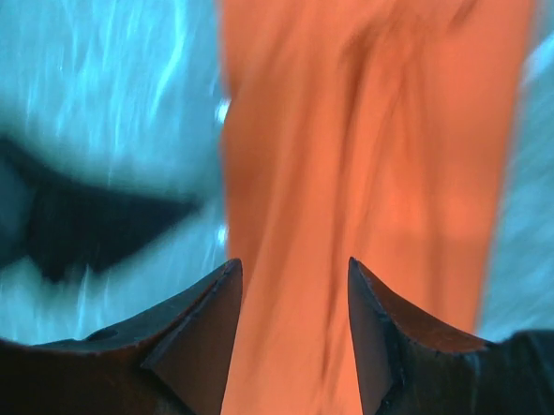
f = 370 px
The orange cloth at 370,117 lies roughly fifteen centimetres from the fingertips.
